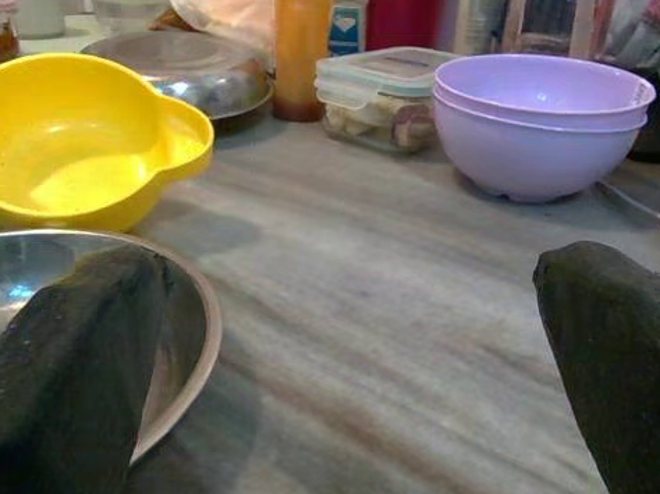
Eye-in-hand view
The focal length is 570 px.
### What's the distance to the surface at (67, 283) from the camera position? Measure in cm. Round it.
8cm

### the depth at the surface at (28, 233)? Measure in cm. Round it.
24cm

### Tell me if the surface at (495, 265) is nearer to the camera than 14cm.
No

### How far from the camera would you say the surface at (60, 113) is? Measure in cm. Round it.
32cm

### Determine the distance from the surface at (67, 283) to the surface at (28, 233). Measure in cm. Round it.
19cm

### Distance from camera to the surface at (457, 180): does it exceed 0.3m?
Yes

